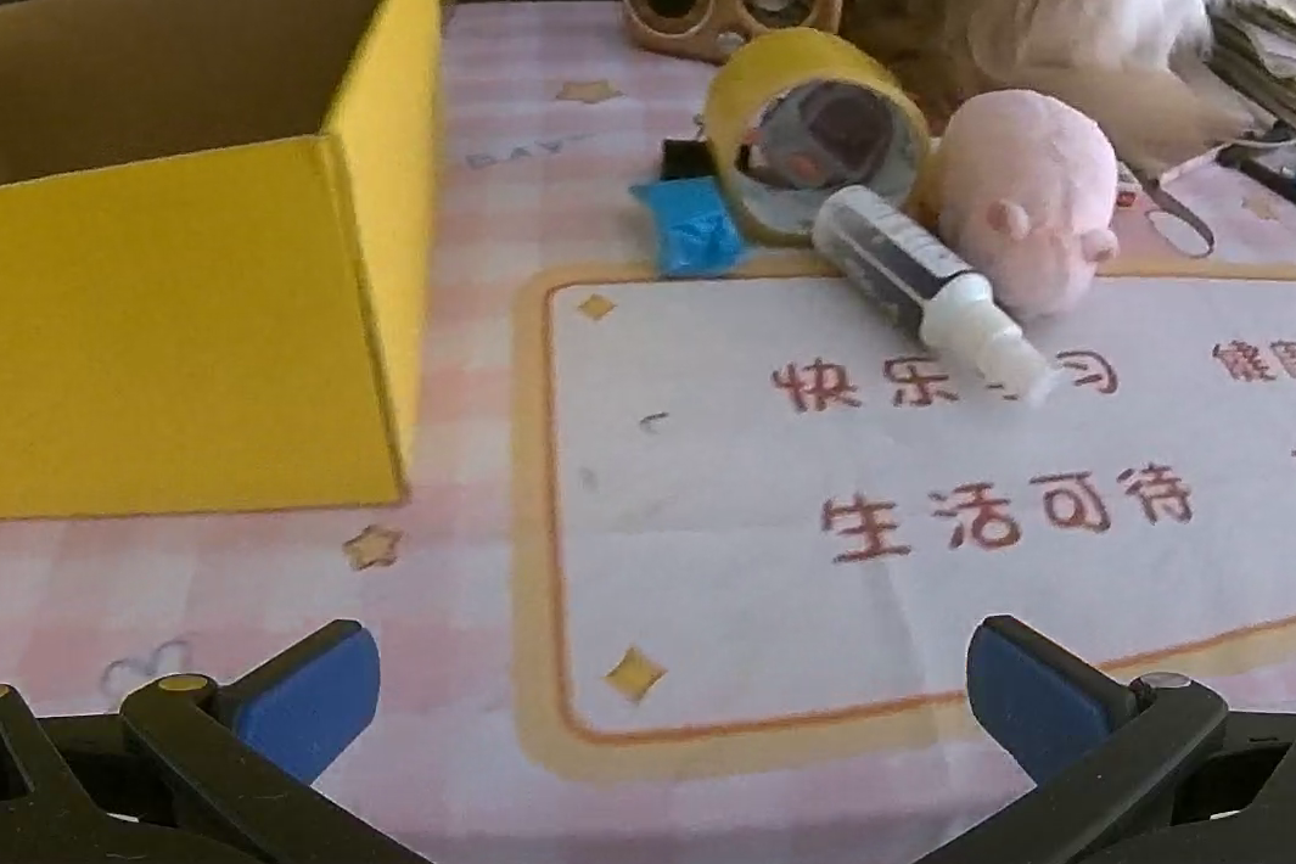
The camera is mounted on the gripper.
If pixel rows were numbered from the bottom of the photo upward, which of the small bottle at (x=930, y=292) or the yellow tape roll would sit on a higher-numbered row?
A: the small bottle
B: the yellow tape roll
B
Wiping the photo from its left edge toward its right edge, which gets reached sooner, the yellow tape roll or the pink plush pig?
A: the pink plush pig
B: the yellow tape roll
B
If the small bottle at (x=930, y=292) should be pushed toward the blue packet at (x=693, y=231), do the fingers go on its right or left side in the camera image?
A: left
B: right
B
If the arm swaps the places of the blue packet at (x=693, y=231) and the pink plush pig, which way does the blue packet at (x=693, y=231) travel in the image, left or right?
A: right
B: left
A
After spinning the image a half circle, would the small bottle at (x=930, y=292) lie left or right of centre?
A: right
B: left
B
